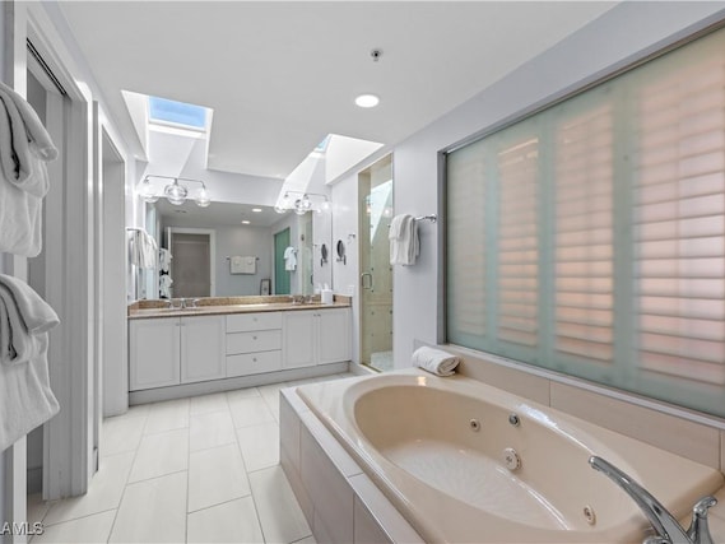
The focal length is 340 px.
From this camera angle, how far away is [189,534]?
4.84 ft

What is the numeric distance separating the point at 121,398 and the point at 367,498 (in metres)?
2.51

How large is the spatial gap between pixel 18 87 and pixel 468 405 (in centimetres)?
225

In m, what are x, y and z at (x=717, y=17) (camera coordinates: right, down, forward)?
(1.23, -0.88, 1.18)

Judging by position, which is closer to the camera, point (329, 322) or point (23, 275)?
point (23, 275)

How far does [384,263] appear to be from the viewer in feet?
12.7

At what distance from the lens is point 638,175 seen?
1420 mm

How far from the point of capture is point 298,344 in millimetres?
3586

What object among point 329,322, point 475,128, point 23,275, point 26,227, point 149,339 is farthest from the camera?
point 329,322

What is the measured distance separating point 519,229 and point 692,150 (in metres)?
0.79

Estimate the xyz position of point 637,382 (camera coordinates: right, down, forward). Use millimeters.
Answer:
(1158, 466, 1438)

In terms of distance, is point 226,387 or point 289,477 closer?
point 289,477

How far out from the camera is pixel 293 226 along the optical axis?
406 cm

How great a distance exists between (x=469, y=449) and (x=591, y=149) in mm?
1634

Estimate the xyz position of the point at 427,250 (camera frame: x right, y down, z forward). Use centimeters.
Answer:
(50, -16, 261)

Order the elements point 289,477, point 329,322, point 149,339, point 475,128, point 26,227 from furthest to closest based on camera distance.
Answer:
point 329,322
point 149,339
point 475,128
point 289,477
point 26,227

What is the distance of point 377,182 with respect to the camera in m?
3.69

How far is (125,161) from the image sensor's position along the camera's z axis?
2.61 metres

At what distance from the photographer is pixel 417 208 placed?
2.70 meters

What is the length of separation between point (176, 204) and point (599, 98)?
3476 millimetres

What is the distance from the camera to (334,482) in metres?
1.28

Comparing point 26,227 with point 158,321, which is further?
point 158,321

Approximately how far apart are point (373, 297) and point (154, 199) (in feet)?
7.84
